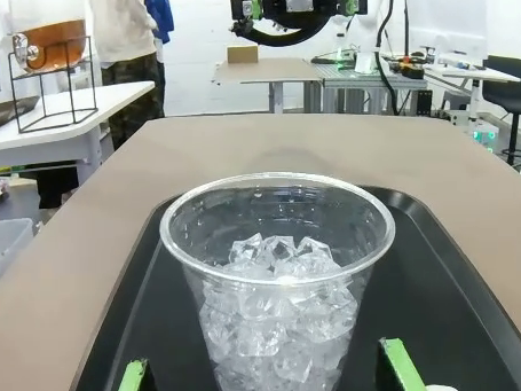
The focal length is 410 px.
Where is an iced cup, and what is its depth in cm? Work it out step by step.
Pixel: (276, 249)
Edges: (256, 175), (337, 386)
Size in pixels = sqrt((337 - 256)**2 + (386 - 175)**2) = 226 px
True size ~ 11.0 cm
Depth = focal length * true size / size in pixels = 410 * 11.0 / 226 = 20.0 cm
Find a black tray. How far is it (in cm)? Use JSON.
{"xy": [426, 298], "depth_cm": 28.6}
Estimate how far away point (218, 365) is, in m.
0.184
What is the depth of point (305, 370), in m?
0.167
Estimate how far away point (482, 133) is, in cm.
238.3
